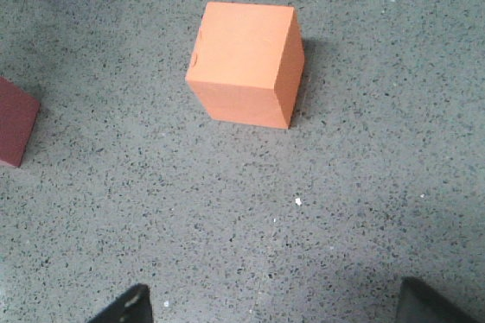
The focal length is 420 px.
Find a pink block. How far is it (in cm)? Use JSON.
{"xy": [20, 107], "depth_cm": 34.3}
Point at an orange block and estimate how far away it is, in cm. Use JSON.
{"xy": [246, 62], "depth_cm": 27.1}
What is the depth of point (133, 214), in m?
0.321
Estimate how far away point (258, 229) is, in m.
0.301
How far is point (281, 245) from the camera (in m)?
0.295
